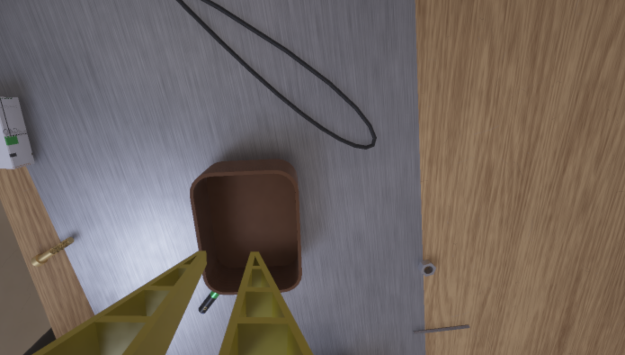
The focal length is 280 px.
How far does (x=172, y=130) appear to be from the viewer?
27.9cm

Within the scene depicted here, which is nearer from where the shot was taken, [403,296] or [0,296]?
[403,296]

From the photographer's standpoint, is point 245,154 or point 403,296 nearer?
point 245,154

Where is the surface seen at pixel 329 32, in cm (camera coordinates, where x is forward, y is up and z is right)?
(26.8, 13.2, 1.4)

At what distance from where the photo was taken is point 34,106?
262 millimetres

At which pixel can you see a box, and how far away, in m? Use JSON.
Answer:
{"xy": [0, 131], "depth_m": 0.244}

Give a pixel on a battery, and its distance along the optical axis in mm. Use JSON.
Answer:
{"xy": [208, 302], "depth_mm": 325}

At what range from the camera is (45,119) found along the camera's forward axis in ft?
0.874

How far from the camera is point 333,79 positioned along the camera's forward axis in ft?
0.917

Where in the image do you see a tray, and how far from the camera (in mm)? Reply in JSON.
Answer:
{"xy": [247, 222], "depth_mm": 309}

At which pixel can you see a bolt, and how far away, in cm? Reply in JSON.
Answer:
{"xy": [50, 252], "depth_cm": 29.4}

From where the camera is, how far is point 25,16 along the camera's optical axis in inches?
9.55

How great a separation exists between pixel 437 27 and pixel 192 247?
1.103 feet

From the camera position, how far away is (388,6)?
0.267m

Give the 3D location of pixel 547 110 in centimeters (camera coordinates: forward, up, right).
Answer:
(30.5, 6.6, 23.5)

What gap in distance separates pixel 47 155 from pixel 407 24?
378 millimetres

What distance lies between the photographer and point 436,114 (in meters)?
0.297

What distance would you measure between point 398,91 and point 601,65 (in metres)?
0.196

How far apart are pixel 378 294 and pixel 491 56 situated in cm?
28.2

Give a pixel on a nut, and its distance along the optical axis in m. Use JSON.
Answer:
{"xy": [429, 269], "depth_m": 0.344}

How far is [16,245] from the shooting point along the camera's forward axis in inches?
20.48
